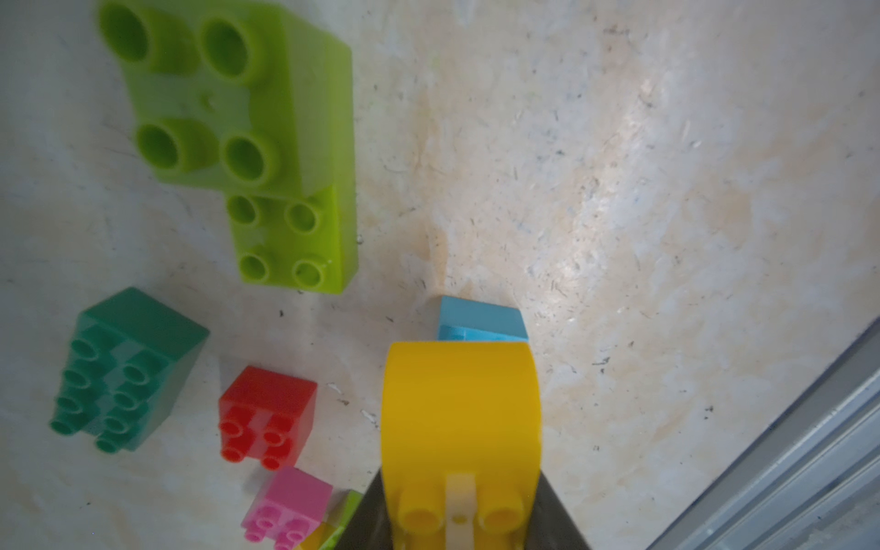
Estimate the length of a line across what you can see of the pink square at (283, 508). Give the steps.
Real span ~ 3.4 cm
Opposite edges: (259, 494), (316, 529)
Span in the image = sqrt((316 - 259)**2 + (529 - 494)**2) = 67 px
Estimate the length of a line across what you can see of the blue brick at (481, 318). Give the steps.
Real span ~ 3.1 cm
Opposite edges: (439, 318), (522, 319)
Span in the image = sqrt((522 - 439)**2 + (319 - 318)**2) = 83 px
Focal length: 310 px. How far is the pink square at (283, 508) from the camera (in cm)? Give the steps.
Distance from the camera = focal length * real span / span in the image = 310 * 3.4 / 67 = 15.7 cm
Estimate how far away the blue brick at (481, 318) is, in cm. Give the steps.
Distance from the camera = focal length * real span / span in the image = 310 * 3.1 / 83 = 11.6 cm
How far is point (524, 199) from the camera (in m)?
0.101
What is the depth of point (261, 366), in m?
0.134
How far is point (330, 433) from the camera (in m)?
0.153
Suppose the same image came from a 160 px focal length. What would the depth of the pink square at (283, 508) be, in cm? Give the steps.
Distance from the camera = focal length * real span / span in the image = 160 * 3.4 / 67 = 8.1 cm
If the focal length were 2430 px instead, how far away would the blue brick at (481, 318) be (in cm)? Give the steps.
Distance from the camera = focal length * real span / span in the image = 2430 * 3.1 / 83 = 90.8 cm
